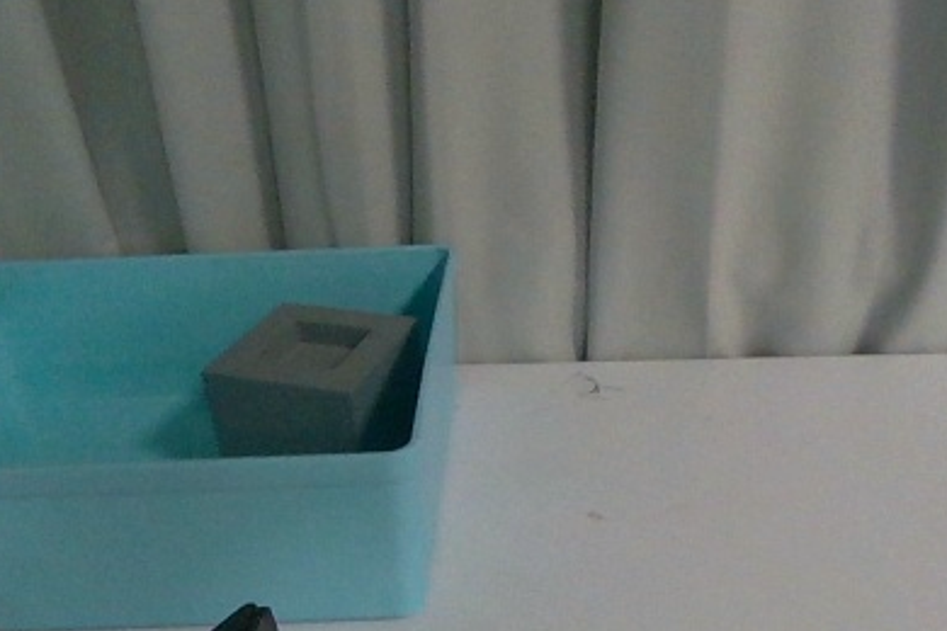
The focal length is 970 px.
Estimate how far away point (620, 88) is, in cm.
57.5
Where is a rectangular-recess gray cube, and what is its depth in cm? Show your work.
Position in the image: (297, 389)
Edges: (205, 379), (387, 379)
Span in pixels = 387 - 205 = 182 px
Physical span ≈ 9.7 cm
Distance = focal length * physical span / span in pixels = 970 * 9.7 / 182 = 51.7 cm
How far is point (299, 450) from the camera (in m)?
0.519
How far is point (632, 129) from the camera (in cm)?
59.0
